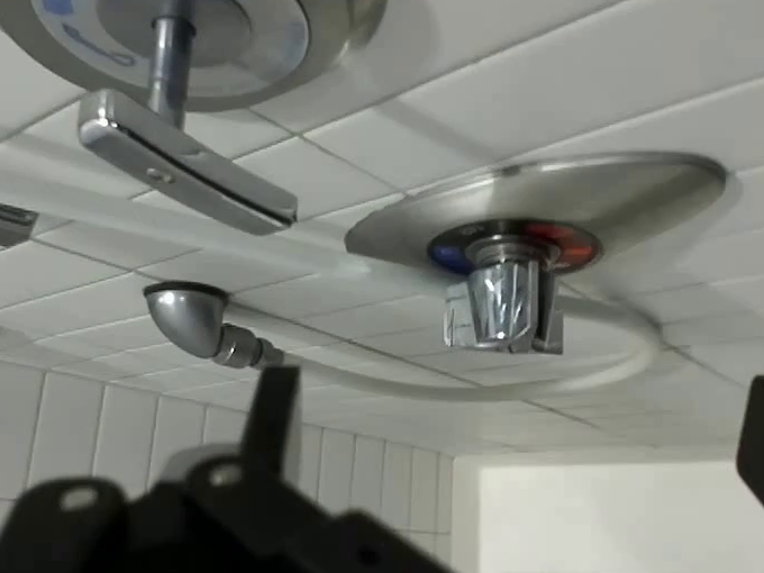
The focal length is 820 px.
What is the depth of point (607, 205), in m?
0.404
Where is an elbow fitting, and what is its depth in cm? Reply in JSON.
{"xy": [185, 318], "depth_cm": 59.1}
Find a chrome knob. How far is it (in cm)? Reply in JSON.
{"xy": [505, 302], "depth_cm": 44.6}
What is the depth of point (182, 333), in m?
0.599
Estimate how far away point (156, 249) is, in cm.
51.2
